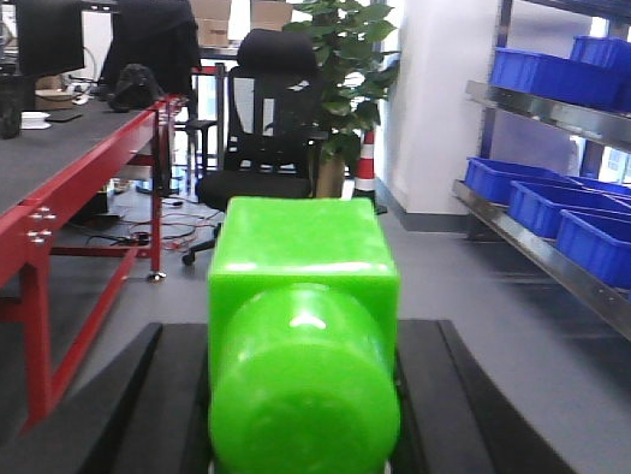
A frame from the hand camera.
<question>How much distance separates the camera from the spot at (478, 47)? (in feet) Just the number.</question>
<answer>9.7</answer>
<question>delta depth the spot at (578, 88) vs the spot at (17, 240)? (in feet) Just the number.</question>
<answer>4.4</answer>
<question>How far from the camera would you say the spot at (619, 400) is? (in feet) Just the number.</question>
<answer>6.5</answer>
<question>Distance from the bright green block at (303, 290) to the spot at (578, 88)? (in feet) Just the number.</question>
<answer>8.6</answer>
<question>Looking at this photo, is the spot at (625, 45) farther from the camera than the bright green block at (303, 290)?</question>
<answer>yes</answer>
<question>Where along the depth axis is the spot at (565, 391), counting from the camera? (in feet) Just the number.</question>
<answer>6.6</answer>
<question>Distance of the spot at (261, 152) from camera < 7 ft?</question>
<answer>no</answer>
